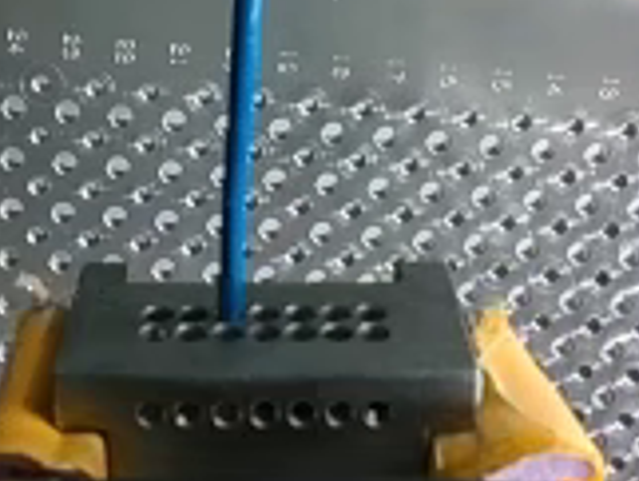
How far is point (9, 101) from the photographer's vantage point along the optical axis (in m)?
0.44

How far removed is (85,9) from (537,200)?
18.6 cm

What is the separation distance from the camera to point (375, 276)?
0.47 meters

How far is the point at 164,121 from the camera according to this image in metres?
0.44

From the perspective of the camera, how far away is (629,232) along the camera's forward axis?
0.47m

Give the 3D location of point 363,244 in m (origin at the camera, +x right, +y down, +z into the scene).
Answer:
(0.017, 0.001, 0.465)

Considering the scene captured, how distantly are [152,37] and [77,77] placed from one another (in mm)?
32

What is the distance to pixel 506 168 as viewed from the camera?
458 mm

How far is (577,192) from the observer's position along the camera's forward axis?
0.46 m

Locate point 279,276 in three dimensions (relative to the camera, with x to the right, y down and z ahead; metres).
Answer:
(-0.016, 0.014, 0.469)

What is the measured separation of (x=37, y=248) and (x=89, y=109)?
0.06 m

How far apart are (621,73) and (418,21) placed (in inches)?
3.07

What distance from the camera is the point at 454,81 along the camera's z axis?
0.44m

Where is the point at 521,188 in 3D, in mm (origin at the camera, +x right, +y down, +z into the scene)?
(77, -20, 461)

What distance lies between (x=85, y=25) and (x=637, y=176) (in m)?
0.21

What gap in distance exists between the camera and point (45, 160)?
0.45 meters

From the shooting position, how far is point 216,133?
44.6cm
